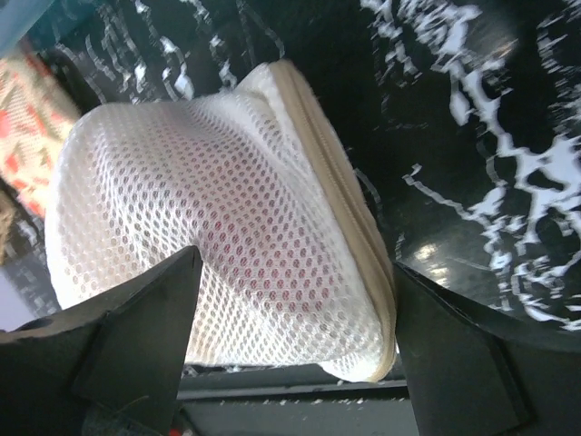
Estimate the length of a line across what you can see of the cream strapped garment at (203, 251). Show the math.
Physical span ≈ 14.4 cm
Edges: (55, 290), (367, 209)
Span in the image = √((367 − 55)² + (290 − 209)²) = 322 px
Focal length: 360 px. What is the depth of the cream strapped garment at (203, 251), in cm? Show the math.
Distance from the camera = focal length × physical span ÷ span in the image = 360 × 14.4 ÷ 322 = 16.1 cm
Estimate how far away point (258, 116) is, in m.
0.159
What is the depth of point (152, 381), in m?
0.099
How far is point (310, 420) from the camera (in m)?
0.359
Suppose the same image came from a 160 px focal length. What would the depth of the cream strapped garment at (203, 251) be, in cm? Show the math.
Distance from the camera = focal length × physical span ÷ span in the image = 160 × 14.4 ÷ 322 = 7.2 cm
